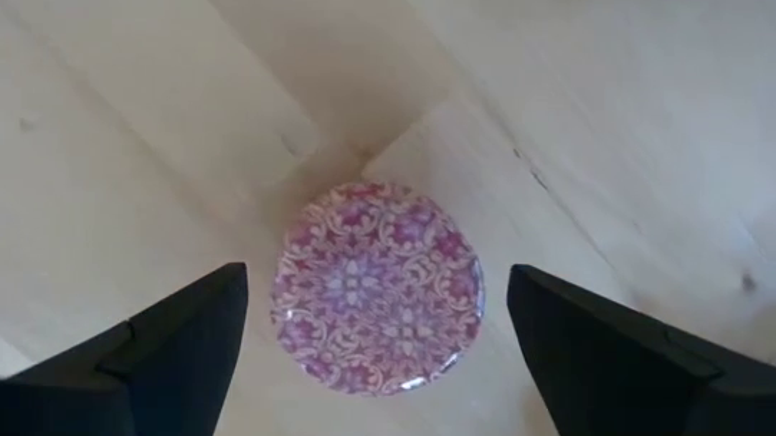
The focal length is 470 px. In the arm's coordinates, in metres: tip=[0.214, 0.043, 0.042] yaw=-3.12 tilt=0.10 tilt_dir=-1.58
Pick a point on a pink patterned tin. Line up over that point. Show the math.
Pink patterned tin: pixel (379, 286)
Going straight down, the gripper lands at: (378, 257)
Error right in the image ≈ 0.000 m
Error up in the image ≈ -0.008 m
Image right, in the arm's axes = (cos(yaw), sin(yaw)) = (cos(-3.12), sin(-3.12)) = (-1.000, -0.022)
Image up, in the arm's axes = (-sin(yaw), cos(yaw)) = (0.022, -1.000)
Move = error right × image right + error up × image up = 0.000 × (-1.000, -0.022) + (-0.008) × (0.022, -1.000) = (0.000, 0.008) m
Target = tip + move = (0.214, 0.043) + (0.000, 0.008) = (0.214, 0.051) m
Length of the move = √(0.000² + 0.008²) = 0.008 m
Lined up already (within 0.02 m)? 0.008 < 0.02, so yes
